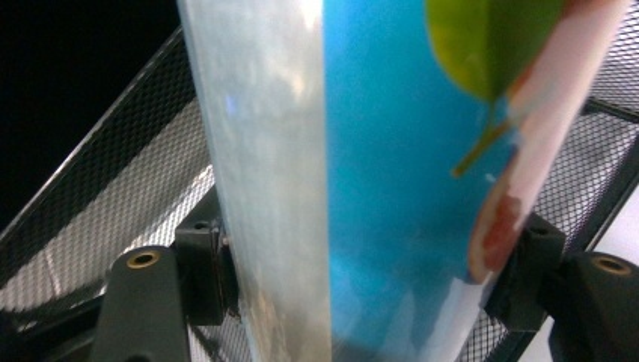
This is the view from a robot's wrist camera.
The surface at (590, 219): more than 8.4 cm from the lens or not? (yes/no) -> yes
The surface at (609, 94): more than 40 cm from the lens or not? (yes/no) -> no
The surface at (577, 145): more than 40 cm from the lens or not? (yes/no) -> no
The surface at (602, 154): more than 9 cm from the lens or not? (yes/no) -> yes
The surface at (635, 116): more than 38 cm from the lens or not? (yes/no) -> no
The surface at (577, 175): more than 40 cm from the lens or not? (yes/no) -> no
